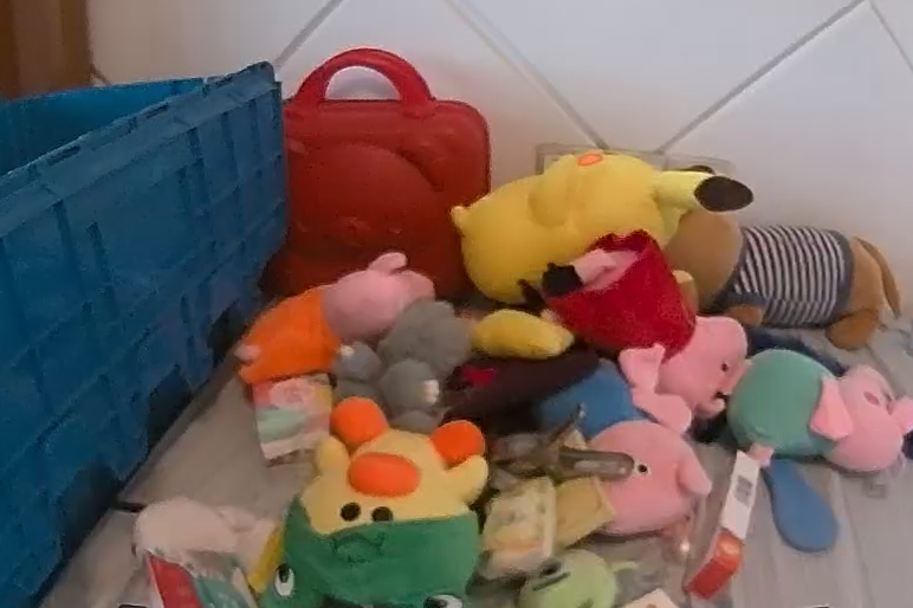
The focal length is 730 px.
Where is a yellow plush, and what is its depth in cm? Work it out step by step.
Pixel: (546, 218)
Endpoints: (465, 260), (684, 170)
Apparent span = √((684 - 465)² + (260 - 170)²) = 237 px
Physical span ≈ 22.4 cm
Distance from the camera = focal length × physical span / apparent span = 730 × 22.4 / 237 = 69.0 cm
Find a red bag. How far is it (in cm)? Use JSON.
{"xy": [375, 175], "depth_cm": 77.2}
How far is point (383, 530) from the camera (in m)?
0.43
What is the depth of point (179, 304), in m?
0.55
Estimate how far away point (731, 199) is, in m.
0.60
